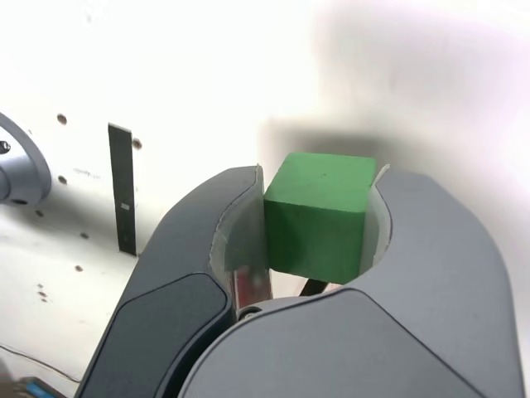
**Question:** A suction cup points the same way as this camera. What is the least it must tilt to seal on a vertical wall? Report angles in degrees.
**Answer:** 51 degrees

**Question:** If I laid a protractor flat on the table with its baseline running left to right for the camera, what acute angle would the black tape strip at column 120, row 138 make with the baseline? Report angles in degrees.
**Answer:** 77 degrees

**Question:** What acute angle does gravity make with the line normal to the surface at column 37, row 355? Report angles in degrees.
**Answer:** 0 degrees

